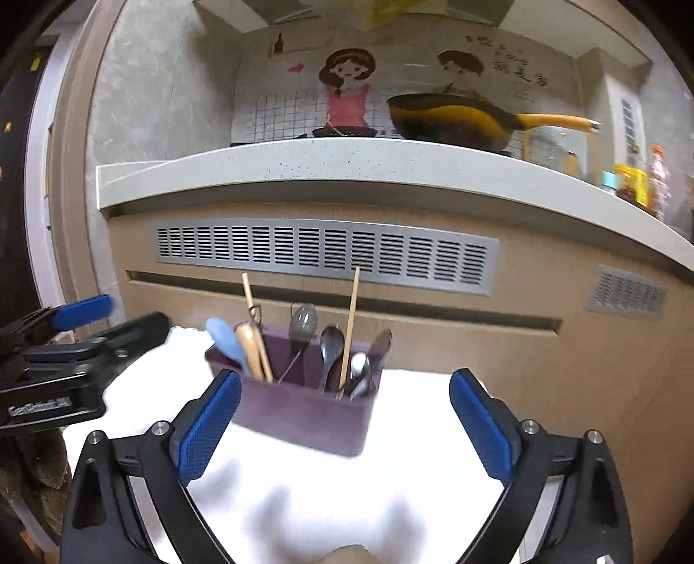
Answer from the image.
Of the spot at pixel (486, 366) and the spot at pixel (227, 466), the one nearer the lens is the spot at pixel (227, 466).
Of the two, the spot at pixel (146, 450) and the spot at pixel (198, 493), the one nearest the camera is the spot at pixel (146, 450).
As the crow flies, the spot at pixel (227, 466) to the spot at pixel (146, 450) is 241 millimeters.
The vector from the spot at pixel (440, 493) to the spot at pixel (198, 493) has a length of 256 millimeters.
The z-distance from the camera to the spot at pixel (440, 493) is 213 millimeters.
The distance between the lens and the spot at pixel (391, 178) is 287 millimeters.
